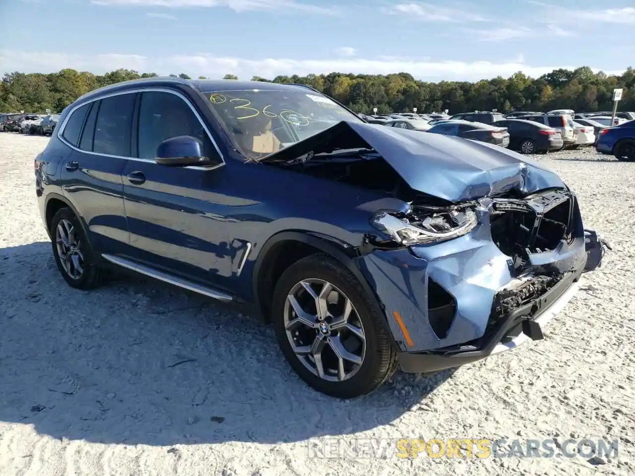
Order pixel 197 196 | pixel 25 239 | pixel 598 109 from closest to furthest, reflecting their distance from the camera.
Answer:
pixel 197 196 → pixel 25 239 → pixel 598 109

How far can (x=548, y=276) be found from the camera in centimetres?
302

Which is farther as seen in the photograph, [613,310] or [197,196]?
[613,310]

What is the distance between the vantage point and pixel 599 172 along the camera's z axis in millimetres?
13461

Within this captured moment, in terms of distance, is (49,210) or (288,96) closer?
(288,96)

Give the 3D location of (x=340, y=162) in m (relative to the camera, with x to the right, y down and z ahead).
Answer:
(0.15, -0.50, 3.40)

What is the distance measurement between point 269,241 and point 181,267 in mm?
960

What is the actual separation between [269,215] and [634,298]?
3.33 metres

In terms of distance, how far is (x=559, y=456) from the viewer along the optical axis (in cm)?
249

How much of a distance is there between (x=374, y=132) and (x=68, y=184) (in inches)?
124

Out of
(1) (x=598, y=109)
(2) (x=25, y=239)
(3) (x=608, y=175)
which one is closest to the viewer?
(2) (x=25, y=239)

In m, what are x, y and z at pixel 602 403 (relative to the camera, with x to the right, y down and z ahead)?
(1.61, 0.94, 2.89)

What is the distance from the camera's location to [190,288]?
3617 mm

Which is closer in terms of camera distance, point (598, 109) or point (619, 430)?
point (619, 430)

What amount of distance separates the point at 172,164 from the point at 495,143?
50.7 feet

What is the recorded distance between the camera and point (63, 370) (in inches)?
136

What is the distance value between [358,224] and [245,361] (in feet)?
4.65

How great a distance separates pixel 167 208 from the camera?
3.66 m

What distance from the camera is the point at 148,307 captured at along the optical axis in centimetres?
448

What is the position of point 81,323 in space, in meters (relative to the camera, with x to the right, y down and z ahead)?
(-1.93, 0.70, 4.19)

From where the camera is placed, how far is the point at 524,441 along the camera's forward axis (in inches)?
103

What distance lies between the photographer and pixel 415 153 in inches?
116

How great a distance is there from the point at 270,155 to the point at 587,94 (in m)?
71.6
